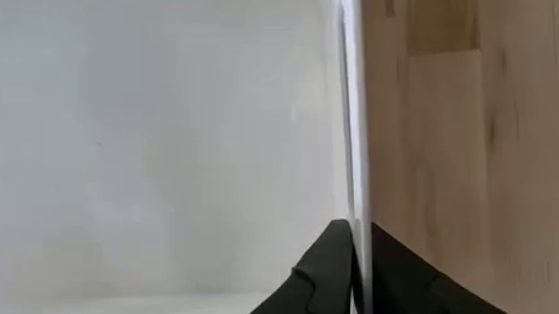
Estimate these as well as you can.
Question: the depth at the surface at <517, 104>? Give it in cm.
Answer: 20.1 centimetres, roughly.

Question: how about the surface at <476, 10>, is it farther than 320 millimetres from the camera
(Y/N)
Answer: N

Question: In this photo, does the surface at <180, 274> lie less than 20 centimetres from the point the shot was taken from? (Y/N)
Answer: Y

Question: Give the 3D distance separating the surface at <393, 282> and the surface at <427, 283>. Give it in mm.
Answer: 6 millimetres

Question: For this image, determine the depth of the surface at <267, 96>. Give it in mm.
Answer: Around 150 millimetres.

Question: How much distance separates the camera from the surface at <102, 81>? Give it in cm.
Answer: The depth is 15.7 centimetres.

